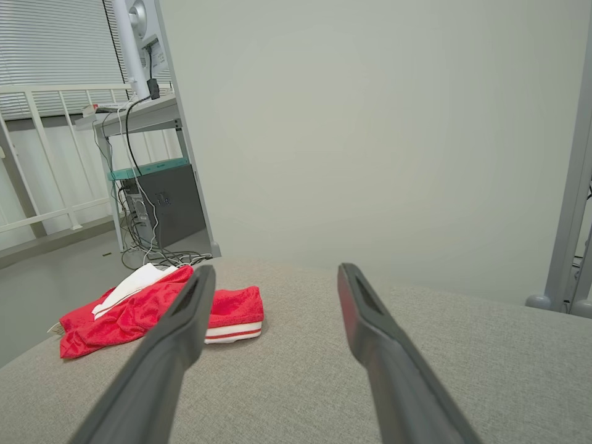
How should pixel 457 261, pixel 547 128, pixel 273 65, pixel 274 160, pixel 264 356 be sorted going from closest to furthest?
pixel 264 356, pixel 547 128, pixel 457 261, pixel 273 65, pixel 274 160

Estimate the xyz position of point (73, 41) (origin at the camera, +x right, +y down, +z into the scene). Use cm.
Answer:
(-162.7, -132.7, 215.7)

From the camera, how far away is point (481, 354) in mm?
290

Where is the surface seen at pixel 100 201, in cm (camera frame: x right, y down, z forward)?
(-167.1, -18.1, 248.0)

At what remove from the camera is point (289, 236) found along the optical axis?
0.905 meters

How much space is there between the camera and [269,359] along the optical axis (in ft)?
1.007

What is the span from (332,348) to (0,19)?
111.72 inches

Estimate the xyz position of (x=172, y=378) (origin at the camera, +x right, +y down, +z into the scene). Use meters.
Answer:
(-0.028, 0.036, 0.065)

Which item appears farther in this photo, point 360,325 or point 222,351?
point 222,351

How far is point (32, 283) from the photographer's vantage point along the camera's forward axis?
5.507ft

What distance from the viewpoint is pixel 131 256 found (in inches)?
73.86

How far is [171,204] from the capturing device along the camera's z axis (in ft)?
6.603

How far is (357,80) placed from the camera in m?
0.673

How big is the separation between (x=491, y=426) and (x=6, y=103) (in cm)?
282.1

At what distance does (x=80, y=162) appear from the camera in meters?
2.351

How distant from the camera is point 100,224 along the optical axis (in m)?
2.512

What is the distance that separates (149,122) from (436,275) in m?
1.230

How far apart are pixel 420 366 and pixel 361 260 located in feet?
2.427

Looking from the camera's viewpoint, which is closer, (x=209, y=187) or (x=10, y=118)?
(x=209, y=187)

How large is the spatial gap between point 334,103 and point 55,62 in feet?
7.939

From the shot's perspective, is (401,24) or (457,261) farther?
(457,261)

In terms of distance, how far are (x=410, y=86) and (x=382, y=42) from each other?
101mm

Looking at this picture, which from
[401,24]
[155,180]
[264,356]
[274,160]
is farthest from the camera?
[155,180]
